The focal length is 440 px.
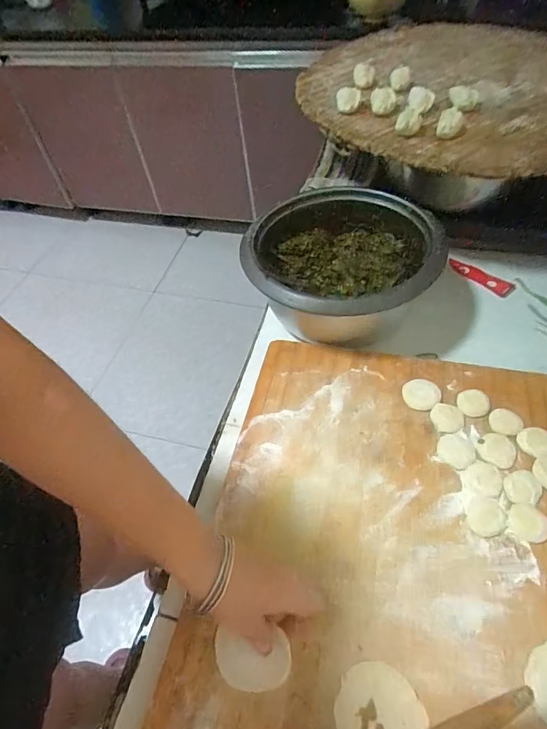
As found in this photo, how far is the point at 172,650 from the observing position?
1.282 feet

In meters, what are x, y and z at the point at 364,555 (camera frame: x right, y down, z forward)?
(0.087, 0.183, 0.422)

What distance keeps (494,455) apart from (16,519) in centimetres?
53.1

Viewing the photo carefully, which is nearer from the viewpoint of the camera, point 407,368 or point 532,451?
point 532,451

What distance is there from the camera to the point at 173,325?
1.720 meters

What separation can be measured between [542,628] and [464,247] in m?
0.525

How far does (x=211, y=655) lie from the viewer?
0.385 m

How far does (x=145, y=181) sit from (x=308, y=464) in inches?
68.49

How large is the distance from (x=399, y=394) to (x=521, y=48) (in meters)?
0.611

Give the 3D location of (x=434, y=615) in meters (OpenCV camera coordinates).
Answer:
(0.141, 0.219, 0.385)

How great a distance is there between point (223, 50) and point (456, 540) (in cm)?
139.5

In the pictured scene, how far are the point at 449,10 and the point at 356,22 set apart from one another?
238 mm

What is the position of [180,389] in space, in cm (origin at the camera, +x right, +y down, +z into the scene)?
(-32.1, 8.5, 152.2)

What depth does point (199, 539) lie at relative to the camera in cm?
34.1

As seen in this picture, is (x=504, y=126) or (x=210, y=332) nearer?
(x=504, y=126)

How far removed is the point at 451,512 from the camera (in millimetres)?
434

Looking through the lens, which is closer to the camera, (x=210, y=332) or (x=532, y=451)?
(x=532, y=451)

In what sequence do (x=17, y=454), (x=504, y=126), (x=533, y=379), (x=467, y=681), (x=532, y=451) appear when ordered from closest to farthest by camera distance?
(x=17, y=454), (x=467, y=681), (x=532, y=451), (x=533, y=379), (x=504, y=126)

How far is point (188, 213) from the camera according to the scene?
1917mm

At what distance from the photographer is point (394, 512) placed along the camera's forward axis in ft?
1.449

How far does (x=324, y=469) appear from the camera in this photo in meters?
0.478

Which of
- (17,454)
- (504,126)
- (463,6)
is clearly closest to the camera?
(17,454)

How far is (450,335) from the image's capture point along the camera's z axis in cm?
69.9
